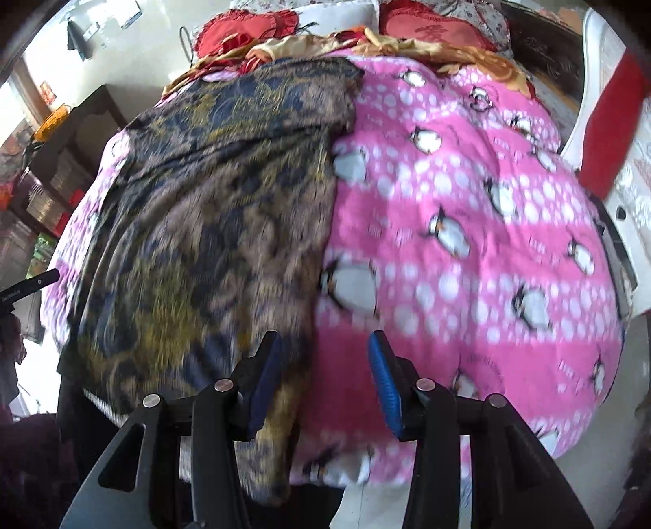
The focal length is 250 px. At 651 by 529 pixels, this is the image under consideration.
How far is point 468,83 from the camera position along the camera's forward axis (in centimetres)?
34.1

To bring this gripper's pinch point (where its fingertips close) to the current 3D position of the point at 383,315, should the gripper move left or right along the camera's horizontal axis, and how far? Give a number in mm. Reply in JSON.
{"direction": "right", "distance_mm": 41}

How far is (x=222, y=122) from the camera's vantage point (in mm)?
285

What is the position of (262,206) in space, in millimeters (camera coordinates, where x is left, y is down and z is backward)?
(60, -63, -226)

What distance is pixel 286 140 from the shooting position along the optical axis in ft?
0.831

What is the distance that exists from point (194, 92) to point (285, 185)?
13.39 inches

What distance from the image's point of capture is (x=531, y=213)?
211 mm

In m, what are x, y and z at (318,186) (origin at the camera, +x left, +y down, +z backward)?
(0.007, -0.083, -0.229)

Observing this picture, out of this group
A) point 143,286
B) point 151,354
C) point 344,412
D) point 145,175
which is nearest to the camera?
point 344,412

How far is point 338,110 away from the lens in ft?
0.781

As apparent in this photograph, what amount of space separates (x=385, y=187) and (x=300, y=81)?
0.184 metres

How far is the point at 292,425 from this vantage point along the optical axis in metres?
0.137

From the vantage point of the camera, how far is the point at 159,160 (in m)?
0.307

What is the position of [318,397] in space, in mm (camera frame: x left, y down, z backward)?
(5, 83, -154)

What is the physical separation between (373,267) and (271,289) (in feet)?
0.268

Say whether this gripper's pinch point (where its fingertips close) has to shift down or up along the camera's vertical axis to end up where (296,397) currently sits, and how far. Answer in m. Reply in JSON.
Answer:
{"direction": "down", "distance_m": 0.040}

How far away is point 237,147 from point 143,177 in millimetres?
195

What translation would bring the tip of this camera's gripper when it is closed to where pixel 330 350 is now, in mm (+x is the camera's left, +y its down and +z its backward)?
(-1, 17, -39)

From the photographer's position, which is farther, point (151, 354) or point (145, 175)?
point (145, 175)

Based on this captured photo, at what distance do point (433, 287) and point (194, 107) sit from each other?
0.433m

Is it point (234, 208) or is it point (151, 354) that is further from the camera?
point (234, 208)

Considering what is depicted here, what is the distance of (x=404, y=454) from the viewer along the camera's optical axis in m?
0.136

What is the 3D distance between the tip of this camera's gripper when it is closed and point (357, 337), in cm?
4.9

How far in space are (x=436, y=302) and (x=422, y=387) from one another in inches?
5.09

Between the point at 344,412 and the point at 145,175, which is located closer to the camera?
the point at 344,412

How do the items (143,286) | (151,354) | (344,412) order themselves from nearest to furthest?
(344,412), (151,354), (143,286)

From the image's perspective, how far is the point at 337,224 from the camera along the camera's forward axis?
211 mm
